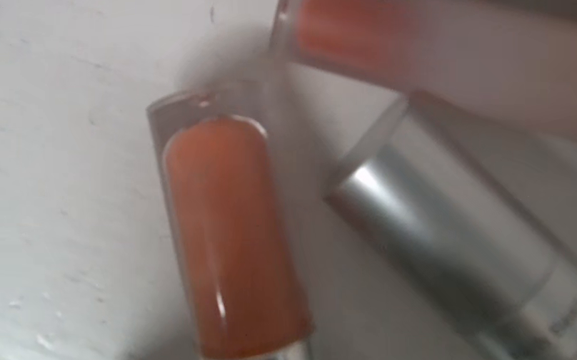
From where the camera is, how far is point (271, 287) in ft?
0.28

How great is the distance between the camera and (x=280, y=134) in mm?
100

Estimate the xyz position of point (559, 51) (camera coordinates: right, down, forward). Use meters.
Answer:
(0.045, -0.020, 0.086)

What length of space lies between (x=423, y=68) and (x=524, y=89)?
0.02m

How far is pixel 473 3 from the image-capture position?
0.09m

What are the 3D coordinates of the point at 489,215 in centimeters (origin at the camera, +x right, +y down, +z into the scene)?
(3.2, 0.5, 8.4)

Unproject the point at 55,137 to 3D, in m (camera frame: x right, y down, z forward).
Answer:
(-0.050, -0.008, 0.096)

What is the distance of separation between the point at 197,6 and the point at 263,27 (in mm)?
14

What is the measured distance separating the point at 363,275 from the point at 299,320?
0.065 ft

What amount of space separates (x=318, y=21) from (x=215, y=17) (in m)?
0.02

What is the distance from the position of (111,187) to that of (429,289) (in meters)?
0.07

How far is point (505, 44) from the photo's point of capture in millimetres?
86

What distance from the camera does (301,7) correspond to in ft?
0.28

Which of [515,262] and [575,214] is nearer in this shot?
[515,262]

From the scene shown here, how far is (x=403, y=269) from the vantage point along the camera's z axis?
8.9 centimetres

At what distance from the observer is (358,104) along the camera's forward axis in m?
0.10

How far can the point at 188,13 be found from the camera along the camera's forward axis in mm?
97

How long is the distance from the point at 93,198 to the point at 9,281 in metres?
0.03

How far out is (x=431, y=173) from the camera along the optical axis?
0.273 ft
